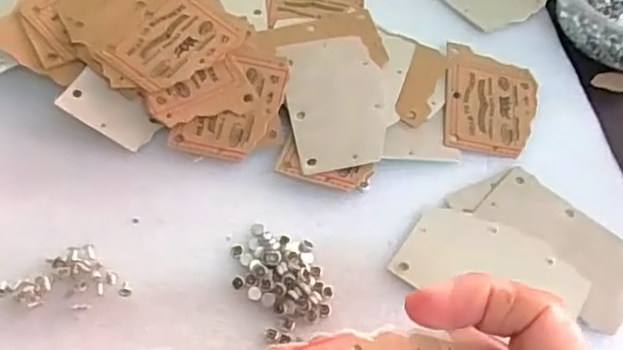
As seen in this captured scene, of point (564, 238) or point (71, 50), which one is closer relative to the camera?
point (564, 238)

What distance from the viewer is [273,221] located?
32.3 cm

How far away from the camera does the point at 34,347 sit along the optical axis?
28.2 cm

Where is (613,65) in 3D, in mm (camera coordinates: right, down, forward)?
(189, -69, 397)

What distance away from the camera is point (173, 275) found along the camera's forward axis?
0.307 m

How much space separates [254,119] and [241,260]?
0.273ft

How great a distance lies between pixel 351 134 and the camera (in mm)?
344

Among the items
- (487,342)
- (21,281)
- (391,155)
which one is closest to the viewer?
(487,342)

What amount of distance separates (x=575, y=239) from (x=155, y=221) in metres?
0.213

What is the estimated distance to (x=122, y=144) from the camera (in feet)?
1.134

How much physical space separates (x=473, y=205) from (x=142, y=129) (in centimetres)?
18.3

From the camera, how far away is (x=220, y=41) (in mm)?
362

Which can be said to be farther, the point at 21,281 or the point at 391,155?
the point at 391,155

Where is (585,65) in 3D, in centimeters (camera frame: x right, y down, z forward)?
(17.7, -7.1, 41.2)

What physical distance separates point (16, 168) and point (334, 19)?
0.196 meters

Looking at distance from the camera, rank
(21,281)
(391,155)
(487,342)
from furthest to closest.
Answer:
(391,155) > (21,281) > (487,342)

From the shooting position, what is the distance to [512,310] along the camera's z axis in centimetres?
19.9

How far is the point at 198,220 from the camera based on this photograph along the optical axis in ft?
1.061

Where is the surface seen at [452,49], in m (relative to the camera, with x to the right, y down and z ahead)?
(0.087, -0.078, 0.394)

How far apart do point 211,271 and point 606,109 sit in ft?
0.858

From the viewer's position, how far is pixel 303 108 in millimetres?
352

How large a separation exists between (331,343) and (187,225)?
0.502ft

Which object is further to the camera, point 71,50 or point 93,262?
point 71,50
